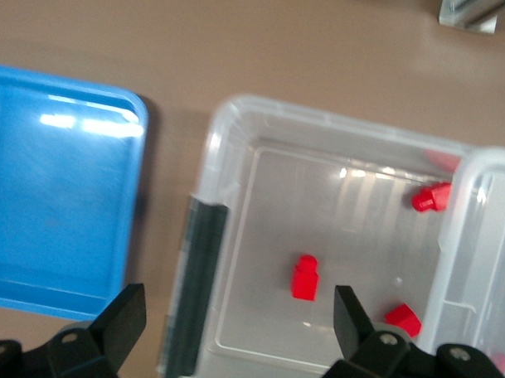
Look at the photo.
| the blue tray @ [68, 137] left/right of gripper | left |
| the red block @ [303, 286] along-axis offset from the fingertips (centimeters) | 26.4 |
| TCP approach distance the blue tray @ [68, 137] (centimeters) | 30.0 |
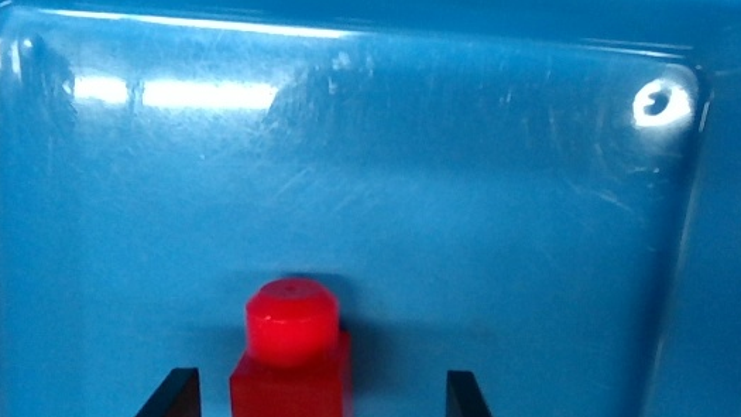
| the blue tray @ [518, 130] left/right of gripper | right |
